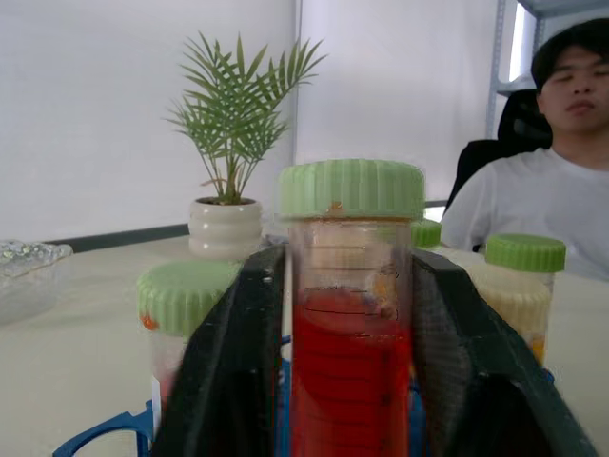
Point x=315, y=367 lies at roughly 8.9 centimetres from the camera.
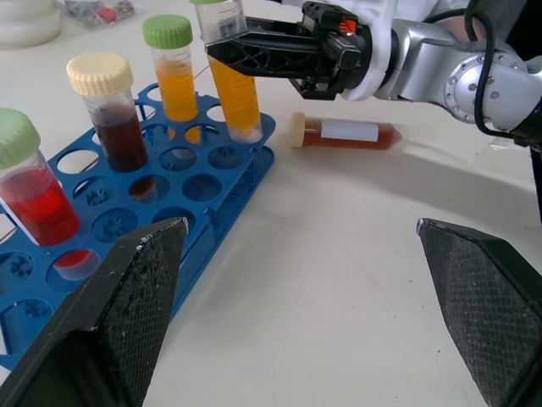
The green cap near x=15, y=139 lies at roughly 16.0 centimetres from the camera.
